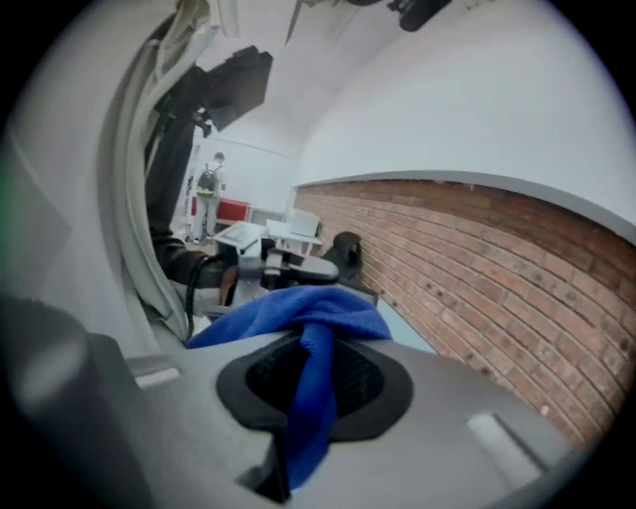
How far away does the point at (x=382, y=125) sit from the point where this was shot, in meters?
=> 0.785 m
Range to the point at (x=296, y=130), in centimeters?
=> 305.3 cm
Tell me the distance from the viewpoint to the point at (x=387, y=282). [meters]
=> 0.809 m
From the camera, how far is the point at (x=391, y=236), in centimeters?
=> 84.1 cm
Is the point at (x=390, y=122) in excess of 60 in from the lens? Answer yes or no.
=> no
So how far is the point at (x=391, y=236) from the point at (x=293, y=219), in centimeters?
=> 117.3 cm
